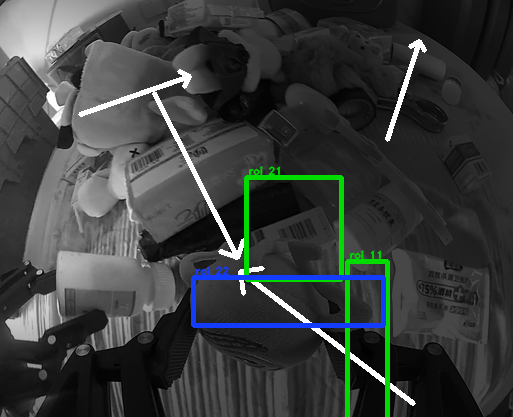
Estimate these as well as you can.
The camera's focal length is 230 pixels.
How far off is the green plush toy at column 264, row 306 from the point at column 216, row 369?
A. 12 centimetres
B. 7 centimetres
A
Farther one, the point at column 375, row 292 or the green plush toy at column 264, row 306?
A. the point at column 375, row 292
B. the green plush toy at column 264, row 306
A
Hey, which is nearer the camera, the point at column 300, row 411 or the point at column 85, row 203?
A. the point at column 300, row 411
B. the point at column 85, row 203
A
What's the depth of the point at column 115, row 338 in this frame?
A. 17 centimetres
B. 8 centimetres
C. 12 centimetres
A
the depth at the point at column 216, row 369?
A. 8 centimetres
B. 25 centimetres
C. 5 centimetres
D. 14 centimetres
D
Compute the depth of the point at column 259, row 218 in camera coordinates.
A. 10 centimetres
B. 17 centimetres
B
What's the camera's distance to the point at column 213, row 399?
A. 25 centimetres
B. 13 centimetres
B
